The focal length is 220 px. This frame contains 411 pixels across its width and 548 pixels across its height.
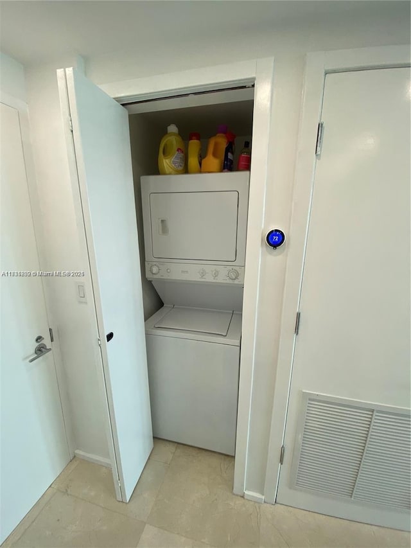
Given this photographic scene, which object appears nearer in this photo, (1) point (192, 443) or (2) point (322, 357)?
(2) point (322, 357)

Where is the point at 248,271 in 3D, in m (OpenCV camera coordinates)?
(0.22, -0.01, 1.11)

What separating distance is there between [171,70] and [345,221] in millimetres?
1067

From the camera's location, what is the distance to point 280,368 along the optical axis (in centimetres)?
118

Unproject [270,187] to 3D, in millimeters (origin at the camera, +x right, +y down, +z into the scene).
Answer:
(302, -406, 1028)

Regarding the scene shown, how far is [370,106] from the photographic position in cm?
88

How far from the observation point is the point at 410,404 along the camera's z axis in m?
1.10

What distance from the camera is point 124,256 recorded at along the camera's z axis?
1237 mm

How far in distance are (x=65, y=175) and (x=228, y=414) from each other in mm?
1848

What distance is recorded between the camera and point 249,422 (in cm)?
132

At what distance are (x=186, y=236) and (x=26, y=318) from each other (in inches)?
42.5

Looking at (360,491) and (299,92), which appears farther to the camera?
(360,491)

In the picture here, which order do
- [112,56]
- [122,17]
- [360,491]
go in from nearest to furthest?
[122,17]
[112,56]
[360,491]

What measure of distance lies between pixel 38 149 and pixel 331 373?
2002 mm

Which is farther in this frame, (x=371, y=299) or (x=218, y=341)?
(x=218, y=341)

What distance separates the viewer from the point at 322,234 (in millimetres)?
1014

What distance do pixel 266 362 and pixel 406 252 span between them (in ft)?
2.72

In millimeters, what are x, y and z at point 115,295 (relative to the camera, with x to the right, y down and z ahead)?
(-476, 115, 1159)

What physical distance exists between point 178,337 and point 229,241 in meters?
0.74

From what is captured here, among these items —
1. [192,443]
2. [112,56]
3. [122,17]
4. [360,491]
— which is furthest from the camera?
[192,443]

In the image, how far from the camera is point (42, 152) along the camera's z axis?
1221 millimetres

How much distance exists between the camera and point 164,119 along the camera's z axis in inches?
71.4

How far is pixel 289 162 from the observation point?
0.99m
